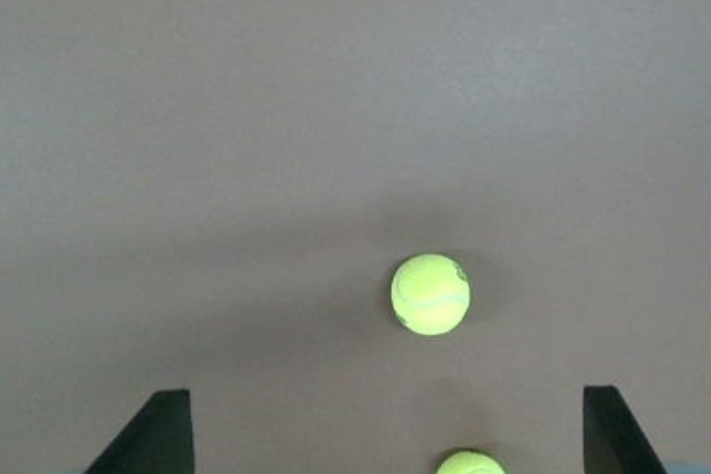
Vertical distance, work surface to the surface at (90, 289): 0 cm
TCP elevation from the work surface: 43 cm
